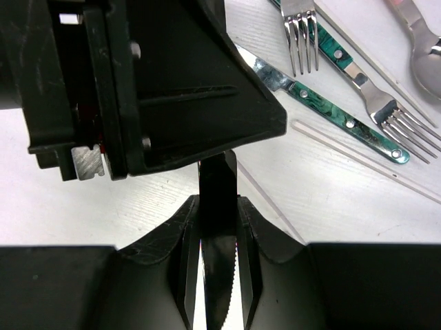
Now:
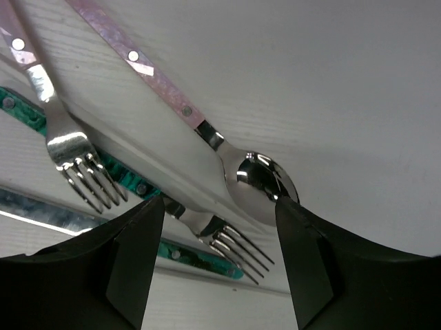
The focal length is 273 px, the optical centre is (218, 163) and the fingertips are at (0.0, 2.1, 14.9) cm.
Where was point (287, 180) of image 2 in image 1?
out of view
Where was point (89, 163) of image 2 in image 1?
[305, 18]
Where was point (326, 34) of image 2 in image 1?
out of view
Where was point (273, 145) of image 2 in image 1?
out of view
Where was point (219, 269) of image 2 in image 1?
[386, 147]
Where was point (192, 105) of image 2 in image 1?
out of view
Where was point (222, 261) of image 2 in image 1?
[389, 143]
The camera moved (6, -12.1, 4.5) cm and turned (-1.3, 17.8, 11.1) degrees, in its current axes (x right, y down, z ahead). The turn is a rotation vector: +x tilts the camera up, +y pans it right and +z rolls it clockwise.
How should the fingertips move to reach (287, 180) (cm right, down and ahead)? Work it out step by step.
Match in image 1: out of view, so can't triangulate
Estimated depth ≈ 20.4 cm
Right of the camera = (x - centre x) · depth / focal length = (287 - 218) · 20.4 / 273 = 5.2 cm
Down from the camera = (y - centre y) · depth / focal length = (180 - 163) · 20.4 / 273 = 1.3 cm
Offset = (right, down, depth) - fingertips = (5.2, 1.3, 20.4) - (0.0, 2.1, 14.9) = (5.2, -0.8, 5.5) cm
Between the fingers? no
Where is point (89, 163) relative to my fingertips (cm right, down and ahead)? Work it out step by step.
Match in image 1: (305, 18)
Lens distortion: small
Corrected for the turn = (305, 18) rotated by (1.3, -17.8, -11.1) degrees = (189, 9)
Disparity in y = 9 - 163 = -154 px
Pixels from centre = 9 - 163 = -154 px
Depth = (focal length · move down - pixels from centre · move ahead) / disparity = (273 · (-12.1) - (-154) · 4.5) / (-154) = (-3303.3 - (-693)) / (-154) = -2610.3 / (-154) = 17.0 cm
Right of the camera = (x - centre x) · depth / focal length = (89 - 218) · 17.0 / 273 = -8.0 cm
Down from the camera = (y - centre y) · depth / focal length = (163 - 163) · 17.0 / 273 = 0.0 cm
Offset = (right, down, depth) - fingertips = (-8.0, 0.0, 17.0) - (0.0, 2.1, 14.9) = (-8.0, -2.1, 2.1) cm
Between the fingers? no
